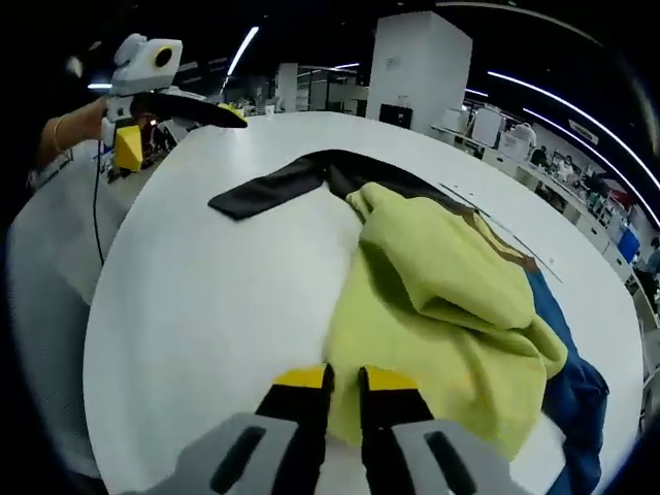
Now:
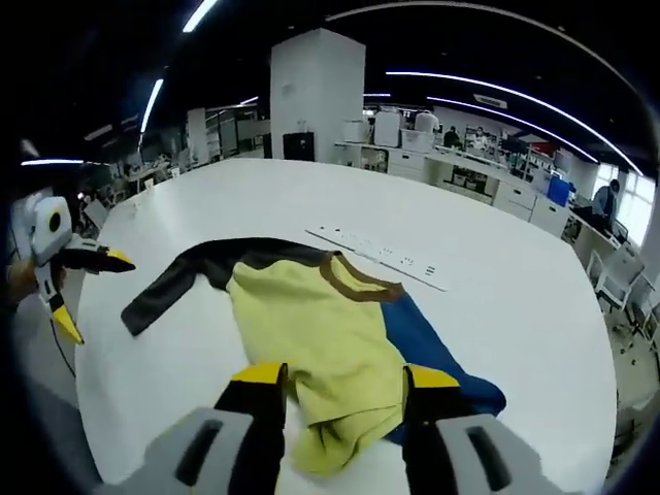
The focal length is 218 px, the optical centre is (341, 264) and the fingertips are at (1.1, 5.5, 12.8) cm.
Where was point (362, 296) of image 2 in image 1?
[505, 256]
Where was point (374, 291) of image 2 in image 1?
[515, 256]
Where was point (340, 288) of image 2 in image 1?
[488, 242]
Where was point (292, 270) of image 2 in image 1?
[438, 209]
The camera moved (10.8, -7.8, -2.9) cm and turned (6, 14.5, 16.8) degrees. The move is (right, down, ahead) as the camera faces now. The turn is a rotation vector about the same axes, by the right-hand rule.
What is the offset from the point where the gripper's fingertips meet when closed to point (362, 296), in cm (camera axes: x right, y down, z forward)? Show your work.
Match in image 1: (505, 256)
Lens distortion: too large to triangulate
Depth by eye: about 28.5 cm
Right of the camera = (x - centre x) * depth / focal length = (362 - 341) * 28.5 / 218 = 2.7 cm
Down from the camera = (y - centre y) * depth / focal length = (296 - 264) * 28.5 / 218 = 4.2 cm
Offset = (right, down, depth) - fingertips = (2.7, 4.2, 28.5) - (1.1, 5.5, 12.8) = (1.6, -1.3, 15.7) cm
Between the fingers? no
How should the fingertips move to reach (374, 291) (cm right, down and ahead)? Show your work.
Match in image 1: (515, 256)
Lens distortion: too large to triangulate
Depth by eye: about 29.2 cm
Right of the camera = (x - centre x) * depth / focal length = (374 - 341) * 29.2 / 218 = 4.4 cm
Down from the camera = (y - centre y) * depth / focal length = (291 - 264) * 29.2 / 218 = 3.6 cm
Offset = (right, down, depth) - fingertips = (4.4, 3.6, 29.2) - (1.1, 5.5, 12.8) = (3.3, -1.9, 16.4) cm
Between the fingers? no
